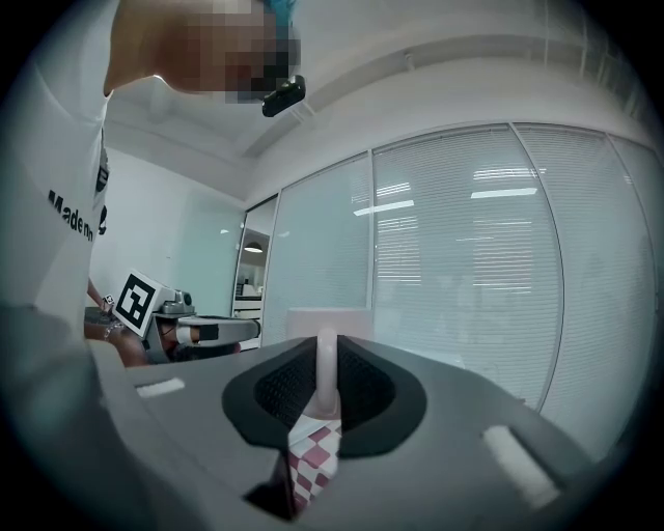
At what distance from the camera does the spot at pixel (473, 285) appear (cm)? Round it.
Its depth is about 69 centimetres.
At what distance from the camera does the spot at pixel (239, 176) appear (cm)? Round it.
Its depth is about 245 centimetres.
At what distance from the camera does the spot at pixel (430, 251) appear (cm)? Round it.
Its depth is about 86 centimetres.
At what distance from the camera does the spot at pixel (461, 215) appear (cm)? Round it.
Its depth is about 78 centimetres.
